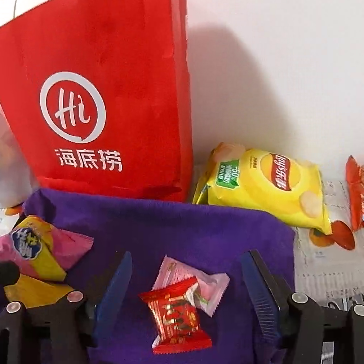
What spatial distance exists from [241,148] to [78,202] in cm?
24.0

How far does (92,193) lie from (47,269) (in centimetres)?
11.8

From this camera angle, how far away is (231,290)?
8.12 inches

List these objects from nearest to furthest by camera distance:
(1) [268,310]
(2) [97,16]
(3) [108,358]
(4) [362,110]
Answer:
(1) [268,310], (2) [97,16], (3) [108,358], (4) [362,110]

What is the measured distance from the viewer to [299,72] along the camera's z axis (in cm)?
24.9

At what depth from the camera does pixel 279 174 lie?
27.6 cm

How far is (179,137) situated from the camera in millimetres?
201

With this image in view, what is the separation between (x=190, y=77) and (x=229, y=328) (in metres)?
0.306

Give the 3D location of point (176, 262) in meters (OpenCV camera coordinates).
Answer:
(-0.007, 0.084, 0.224)

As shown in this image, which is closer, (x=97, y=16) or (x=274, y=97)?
(x=97, y=16)

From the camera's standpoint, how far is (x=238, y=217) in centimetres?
24.6

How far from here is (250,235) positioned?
0.238 m

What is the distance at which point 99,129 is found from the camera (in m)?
0.209

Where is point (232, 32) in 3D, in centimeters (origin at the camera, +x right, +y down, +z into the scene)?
(6.3, -19.2, 23.3)

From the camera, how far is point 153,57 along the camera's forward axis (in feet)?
0.489

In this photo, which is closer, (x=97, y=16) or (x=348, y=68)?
(x=97, y=16)

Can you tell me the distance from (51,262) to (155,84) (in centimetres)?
20.1
